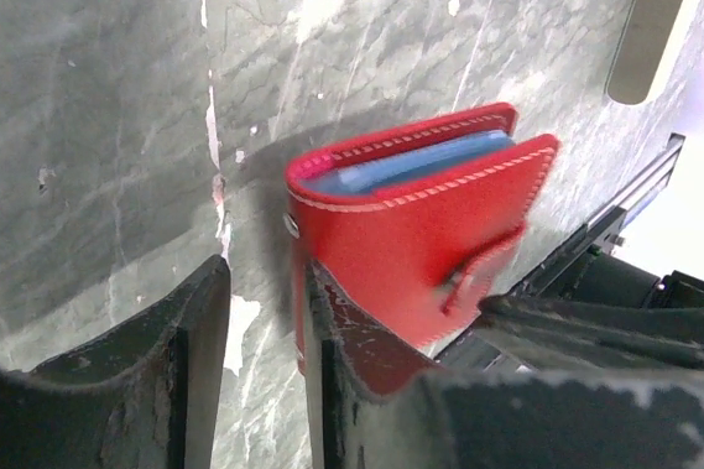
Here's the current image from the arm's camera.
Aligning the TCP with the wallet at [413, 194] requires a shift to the right.
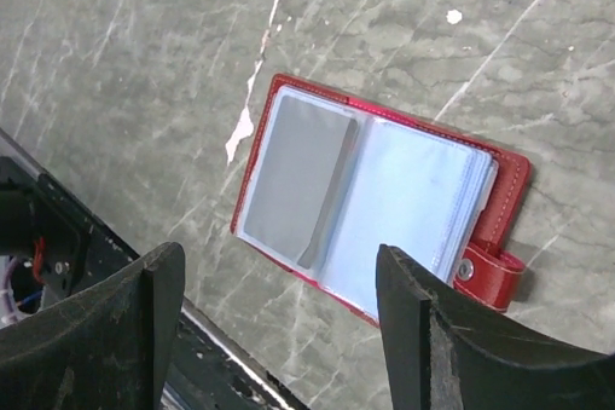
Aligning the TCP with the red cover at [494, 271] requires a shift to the right.
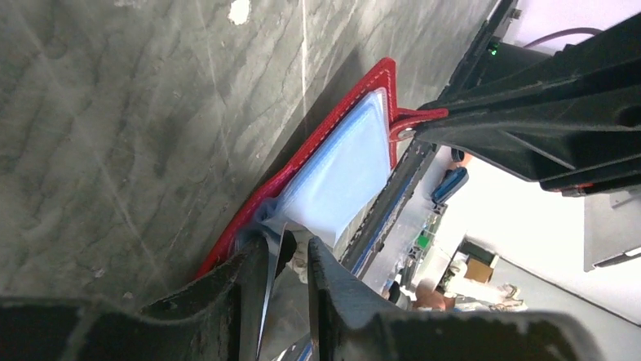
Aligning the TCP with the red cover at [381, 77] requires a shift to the right.
